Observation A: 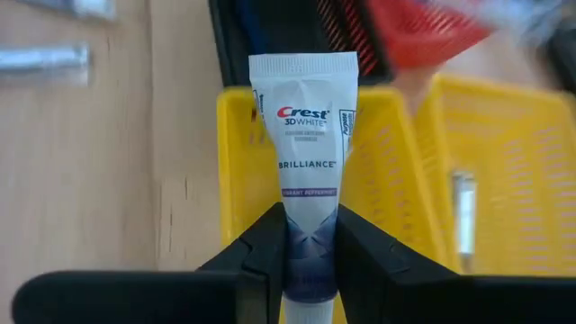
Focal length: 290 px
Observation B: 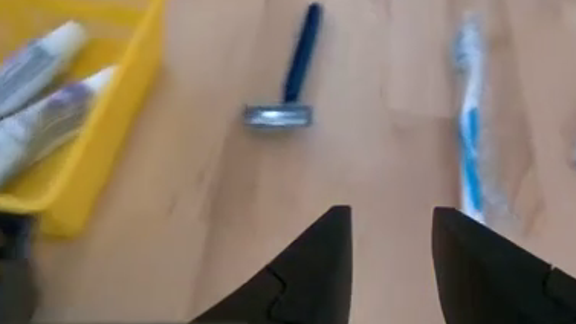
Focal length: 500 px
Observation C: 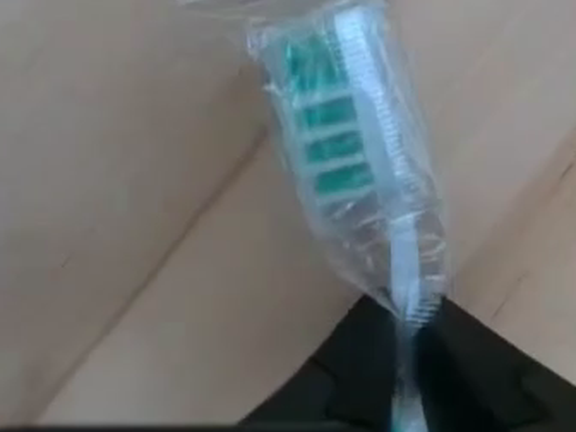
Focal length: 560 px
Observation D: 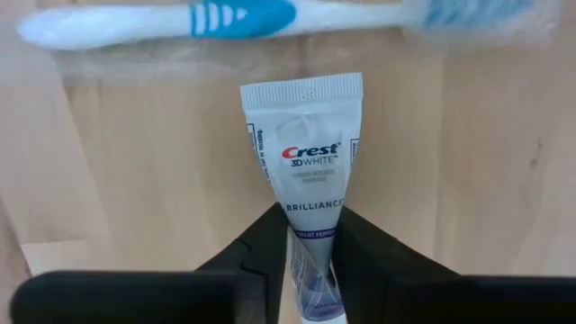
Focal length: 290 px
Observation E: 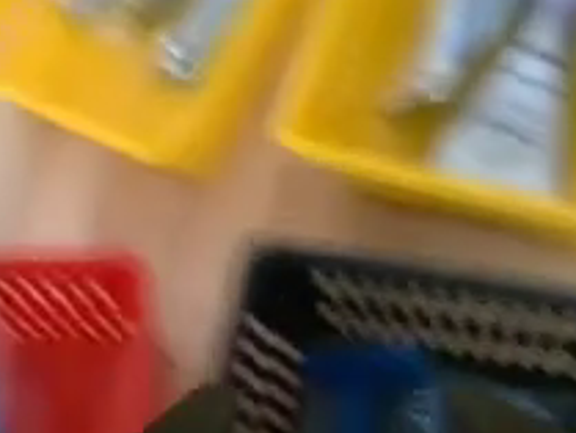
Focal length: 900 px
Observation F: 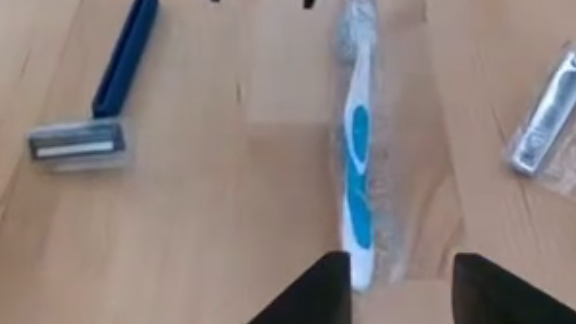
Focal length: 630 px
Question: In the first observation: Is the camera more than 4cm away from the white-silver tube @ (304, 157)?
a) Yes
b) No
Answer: a)

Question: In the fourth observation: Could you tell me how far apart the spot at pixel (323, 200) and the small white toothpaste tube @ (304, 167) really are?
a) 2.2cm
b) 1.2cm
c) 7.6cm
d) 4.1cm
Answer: b)

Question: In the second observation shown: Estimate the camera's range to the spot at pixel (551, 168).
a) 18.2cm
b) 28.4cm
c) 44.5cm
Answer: b)

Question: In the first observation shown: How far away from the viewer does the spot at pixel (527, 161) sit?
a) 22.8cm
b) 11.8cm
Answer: a)

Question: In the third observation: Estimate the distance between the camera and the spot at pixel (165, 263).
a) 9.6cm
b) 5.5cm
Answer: a)

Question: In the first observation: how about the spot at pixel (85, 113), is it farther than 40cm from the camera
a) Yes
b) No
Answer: b)

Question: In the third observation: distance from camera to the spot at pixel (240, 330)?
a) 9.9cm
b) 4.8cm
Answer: a)

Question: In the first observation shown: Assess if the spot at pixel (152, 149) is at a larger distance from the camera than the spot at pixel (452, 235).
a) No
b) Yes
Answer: b)

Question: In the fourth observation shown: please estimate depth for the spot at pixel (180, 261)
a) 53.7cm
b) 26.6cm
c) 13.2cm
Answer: c)

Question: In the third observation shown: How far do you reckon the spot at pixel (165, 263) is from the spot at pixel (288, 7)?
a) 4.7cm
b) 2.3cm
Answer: a)

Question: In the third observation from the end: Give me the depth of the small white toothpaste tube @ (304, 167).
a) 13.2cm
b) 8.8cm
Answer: b)

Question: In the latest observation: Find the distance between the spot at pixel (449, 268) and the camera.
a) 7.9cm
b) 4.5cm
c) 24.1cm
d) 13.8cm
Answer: c)

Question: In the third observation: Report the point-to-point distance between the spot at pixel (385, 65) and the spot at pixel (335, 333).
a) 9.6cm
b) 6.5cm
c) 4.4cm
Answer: c)

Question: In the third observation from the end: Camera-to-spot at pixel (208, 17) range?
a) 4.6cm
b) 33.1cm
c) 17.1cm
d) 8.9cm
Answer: d)

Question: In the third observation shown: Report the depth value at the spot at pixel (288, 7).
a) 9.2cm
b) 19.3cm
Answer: a)

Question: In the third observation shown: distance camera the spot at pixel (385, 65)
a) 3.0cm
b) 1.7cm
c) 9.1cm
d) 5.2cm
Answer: c)

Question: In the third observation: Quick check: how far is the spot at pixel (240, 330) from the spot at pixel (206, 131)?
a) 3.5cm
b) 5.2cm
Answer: a)

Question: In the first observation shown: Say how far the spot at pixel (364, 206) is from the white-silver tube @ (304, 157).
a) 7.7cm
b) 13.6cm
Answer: b)

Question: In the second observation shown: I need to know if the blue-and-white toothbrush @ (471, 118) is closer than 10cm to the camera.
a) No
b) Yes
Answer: a)

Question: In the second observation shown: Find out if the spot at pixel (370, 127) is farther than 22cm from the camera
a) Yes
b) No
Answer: a)

